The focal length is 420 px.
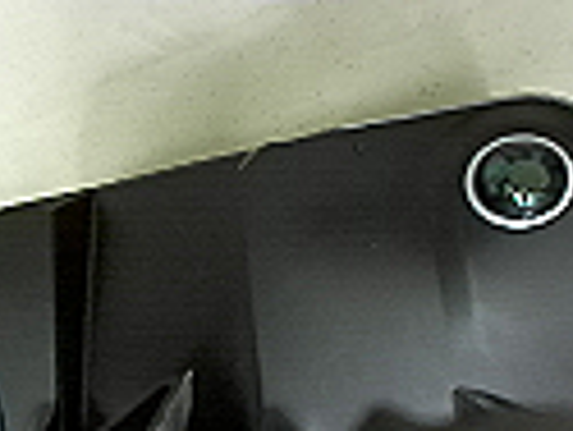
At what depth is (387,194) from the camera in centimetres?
26.6

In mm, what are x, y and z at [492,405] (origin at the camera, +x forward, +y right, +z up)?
(153, 74, -69)

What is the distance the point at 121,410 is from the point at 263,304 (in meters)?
0.179

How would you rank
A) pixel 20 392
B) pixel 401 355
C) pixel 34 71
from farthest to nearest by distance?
pixel 34 71
pixel 20 392
pixel 401 355

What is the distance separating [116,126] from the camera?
2.189 feet

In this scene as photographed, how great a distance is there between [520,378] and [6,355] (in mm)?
412

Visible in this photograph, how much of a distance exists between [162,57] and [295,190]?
46.7cm

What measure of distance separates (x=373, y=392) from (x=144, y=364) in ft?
0.667

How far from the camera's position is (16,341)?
0.368 meters

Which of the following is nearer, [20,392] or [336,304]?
[336,304]

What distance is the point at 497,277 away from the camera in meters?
0.245

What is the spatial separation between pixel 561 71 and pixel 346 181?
36.2cm

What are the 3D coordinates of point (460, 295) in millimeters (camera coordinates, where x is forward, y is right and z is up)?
(250, 102, -47)

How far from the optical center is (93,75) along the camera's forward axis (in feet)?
2.231

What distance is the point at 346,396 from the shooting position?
10.38 inches

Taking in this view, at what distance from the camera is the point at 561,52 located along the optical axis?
0.477 m

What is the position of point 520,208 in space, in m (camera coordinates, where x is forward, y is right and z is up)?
(0.238, 0.130, 0.004)

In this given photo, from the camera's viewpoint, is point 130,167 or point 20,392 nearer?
point 20,392

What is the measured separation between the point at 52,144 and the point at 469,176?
27.69 inches

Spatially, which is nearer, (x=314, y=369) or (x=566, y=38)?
(x=314, y=369)

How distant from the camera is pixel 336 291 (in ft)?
0.892

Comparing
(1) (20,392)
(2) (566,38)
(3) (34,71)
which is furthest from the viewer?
(3) (34,71)

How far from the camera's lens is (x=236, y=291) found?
334mm
